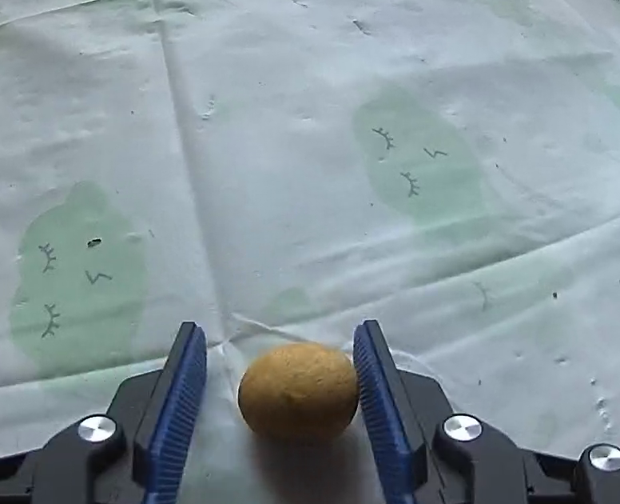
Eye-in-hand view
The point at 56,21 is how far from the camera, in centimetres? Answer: It's 20.1 centimetres away.
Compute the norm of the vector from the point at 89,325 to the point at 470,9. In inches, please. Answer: Estimated: 9.5 inches.
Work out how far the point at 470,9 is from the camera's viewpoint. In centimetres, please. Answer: Depth: 23.7 centimetres.
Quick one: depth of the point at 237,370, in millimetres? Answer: That's 127 millimetres.
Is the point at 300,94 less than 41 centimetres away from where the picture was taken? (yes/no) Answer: Yes.
